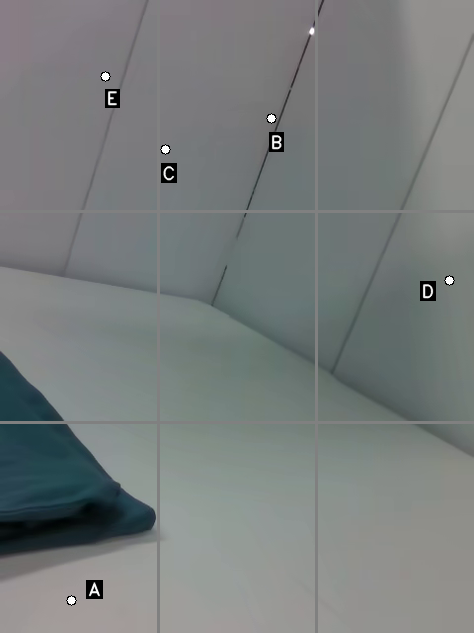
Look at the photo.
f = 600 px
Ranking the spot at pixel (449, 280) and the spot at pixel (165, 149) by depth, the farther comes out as the spot at pixel (165, 149).
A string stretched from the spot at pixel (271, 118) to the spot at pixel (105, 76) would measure 16.1 in.
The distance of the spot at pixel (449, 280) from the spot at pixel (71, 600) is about 33.3 in.
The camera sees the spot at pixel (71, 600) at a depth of 13.1 in.
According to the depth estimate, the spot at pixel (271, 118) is 51.8 in from the camera.
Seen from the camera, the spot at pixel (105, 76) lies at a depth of 41.1 in.
